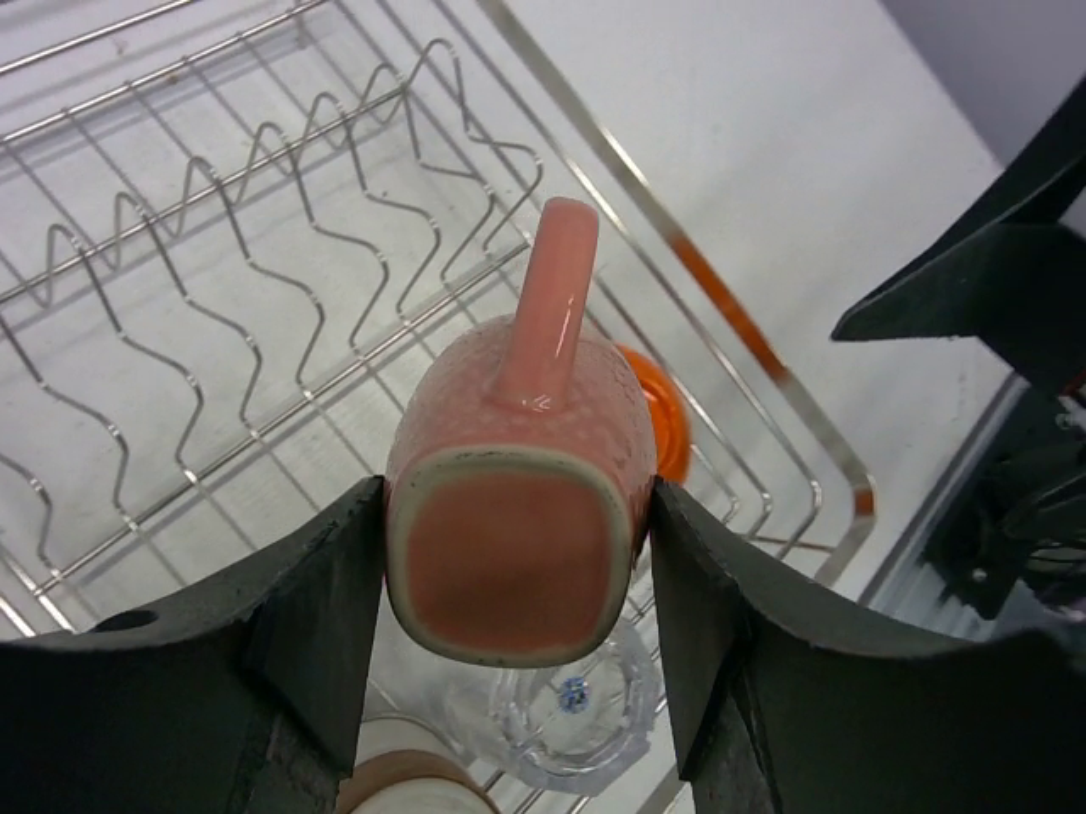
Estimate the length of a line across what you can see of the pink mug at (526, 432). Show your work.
Real span ≈ 9.7 cm
Edges: (487, 663), (567, 198)
Apparent span = √((567 - 487)² + (663 - 198)²) = 472 px
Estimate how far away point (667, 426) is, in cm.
31.3
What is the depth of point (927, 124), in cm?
55.7
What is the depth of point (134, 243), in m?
0.316
